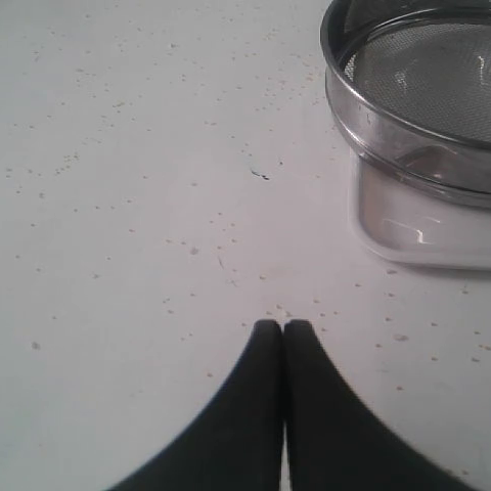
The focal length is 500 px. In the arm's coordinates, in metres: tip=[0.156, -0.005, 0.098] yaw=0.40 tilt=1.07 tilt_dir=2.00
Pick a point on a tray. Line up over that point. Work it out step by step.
Tray: pixel (460, 240)
Where the gripper would land: (291, 483)
Gap right in the picture ≈ 0.095 m
Gap up in the picture ≈ 0.116 m
Picture right, in the arm's axes = (cos(yaw), sin(yaw)) = (cos(0.40), sin(0.40)) = (0.921, 0.389)
Picture up, in the arm's axes = (-sin(yaw), cos(yaw)) = (-0.389, 0.921)
Move = gap right * picture right + gap up * picture up = 0.095 * (0.921, 0.389) + 0.116 * (-0.389, 0.921) = (0.042, 0.144) m
New position = tip + move = (0.156, -0.005) + (0.042, 0.144) = (0.198, 0.139) m
Distance to move = sqrt(0.042^2 + 0.144^2) = 0.150 m
Lined up before moving (within 0.02 m)? 0.150 >= 0.02, so no
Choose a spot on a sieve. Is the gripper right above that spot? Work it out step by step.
Sieve: pixel (471, 102)
Where the gripper would land: (291, 483)
Gap right in the picture ≈ 0.121 m
Gap up in the picture ≈ 0.217 m
Picture right, in the arm's axes = (cos(yaw), sin(yaw)) = (cos(0.40), sin(0.40)) = (0.921, 0.389)
Picture up, in the arm's axes = (-sin(yaw), cos(yaw)) = (-0.389, 0.921)
Move = gap right * picture right + gap up * picture up = 0.121 * (0.921, 0.389) + 0.217 * (-0.389, 0.921) = (0.027, 0.247) m
New position = tip + move = (0.156, -0.005) + (0.027, 0.247) = (0.183, 0.242) m
Distance to move = sqrt(0.027^2 + 0.247^2) = 0.248 m
Lined up (within 0.02 m)? 0.248 >= 0.02, so no
